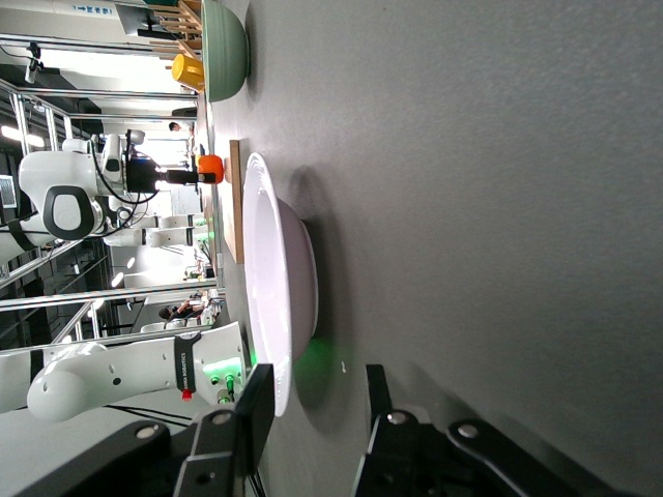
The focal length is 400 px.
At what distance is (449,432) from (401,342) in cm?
7.4

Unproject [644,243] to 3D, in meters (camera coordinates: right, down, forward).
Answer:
(0.063, -0.001, 0.081)

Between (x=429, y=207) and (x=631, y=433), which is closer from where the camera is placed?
(x=631, y=433)

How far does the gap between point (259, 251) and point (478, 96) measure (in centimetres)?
31.6

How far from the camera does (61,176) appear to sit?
726 mm

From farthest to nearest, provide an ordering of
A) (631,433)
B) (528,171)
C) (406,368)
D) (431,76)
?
(406,368), (431,76), (528,171), (631,433)

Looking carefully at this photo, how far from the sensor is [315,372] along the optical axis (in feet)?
1.061

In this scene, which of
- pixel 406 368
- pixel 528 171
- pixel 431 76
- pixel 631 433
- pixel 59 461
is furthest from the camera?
pixel 59 461

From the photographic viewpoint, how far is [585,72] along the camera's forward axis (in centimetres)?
9.0

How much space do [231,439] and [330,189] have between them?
0.589 feet

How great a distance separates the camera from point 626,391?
0.086 m

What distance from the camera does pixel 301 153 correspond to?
1.048 feet

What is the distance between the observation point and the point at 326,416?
303 millimetres

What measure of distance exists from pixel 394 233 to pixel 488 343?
70 millimetres

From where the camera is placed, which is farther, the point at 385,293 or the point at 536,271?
the point at 385,293

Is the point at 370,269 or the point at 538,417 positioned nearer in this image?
the point at 538,417

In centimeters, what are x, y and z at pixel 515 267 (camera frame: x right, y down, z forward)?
(5.2, 0.5, 11.4)

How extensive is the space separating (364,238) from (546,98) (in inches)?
4.89

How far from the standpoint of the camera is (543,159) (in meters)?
0.102

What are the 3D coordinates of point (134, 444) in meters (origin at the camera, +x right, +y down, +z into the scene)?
(-0.052, 0.051, 0.103)

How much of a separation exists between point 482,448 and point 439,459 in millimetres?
12

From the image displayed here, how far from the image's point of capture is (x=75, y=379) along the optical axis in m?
0.716

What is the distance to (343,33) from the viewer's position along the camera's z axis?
22.1 cm
